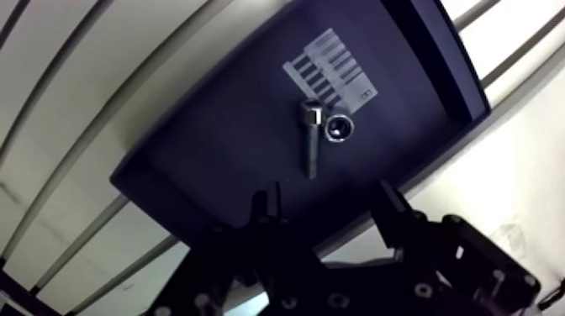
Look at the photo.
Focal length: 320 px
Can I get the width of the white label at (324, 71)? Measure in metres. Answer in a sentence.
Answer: The width of the white label at (324, 71) is 0.036 metres.
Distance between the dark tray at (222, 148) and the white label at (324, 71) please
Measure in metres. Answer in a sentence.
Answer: The distance separating the dark tray at (222, 148) and the white label at (324, 71) is roughly 0.077 metres.
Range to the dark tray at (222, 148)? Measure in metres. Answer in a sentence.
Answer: The dark tray at (222, 148) has a depth from the camera of 0.198 metres.
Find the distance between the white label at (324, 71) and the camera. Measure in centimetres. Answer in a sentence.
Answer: The estimated depth of the white label at (324, 71) from the camera is 17.8 centimetres.
